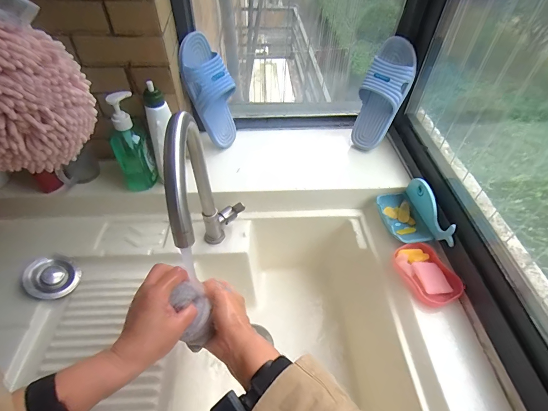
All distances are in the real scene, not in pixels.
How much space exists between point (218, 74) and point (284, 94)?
6.600 ft

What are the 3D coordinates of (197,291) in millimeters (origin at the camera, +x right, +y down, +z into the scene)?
(-99, 111, 406)

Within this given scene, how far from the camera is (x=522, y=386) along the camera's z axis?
1.432ft

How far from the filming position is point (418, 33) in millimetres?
642

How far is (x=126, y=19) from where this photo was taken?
0.491m

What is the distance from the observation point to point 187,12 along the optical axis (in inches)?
23.94

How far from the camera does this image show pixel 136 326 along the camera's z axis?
34.7 centimetres

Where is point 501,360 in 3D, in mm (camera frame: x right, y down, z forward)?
(341, 232, 470)

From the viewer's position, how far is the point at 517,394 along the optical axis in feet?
1.426

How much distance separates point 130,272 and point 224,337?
0.970ft

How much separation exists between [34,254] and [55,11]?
446 millimetres

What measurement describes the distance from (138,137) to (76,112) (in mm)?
227

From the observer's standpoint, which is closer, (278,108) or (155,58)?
(155,58)

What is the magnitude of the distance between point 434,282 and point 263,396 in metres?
0.368

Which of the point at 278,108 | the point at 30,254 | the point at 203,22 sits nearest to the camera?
the point at 30,254

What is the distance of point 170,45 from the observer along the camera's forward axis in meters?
0.567

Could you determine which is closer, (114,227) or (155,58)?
(155,58)

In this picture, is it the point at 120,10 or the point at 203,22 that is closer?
the point at 120,10

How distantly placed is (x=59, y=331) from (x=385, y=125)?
29.37 inches

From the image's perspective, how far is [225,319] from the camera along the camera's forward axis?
1.308 ft

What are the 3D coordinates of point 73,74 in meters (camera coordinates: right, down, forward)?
(-0.226, -0.148, 0.354)

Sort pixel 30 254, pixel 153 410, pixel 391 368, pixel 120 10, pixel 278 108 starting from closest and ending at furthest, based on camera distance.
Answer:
pixel 153 410 < pixel 120 10 < pixel 30 254 < pixel 391 368 < pixel 278 108

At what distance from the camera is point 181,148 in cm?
34.4
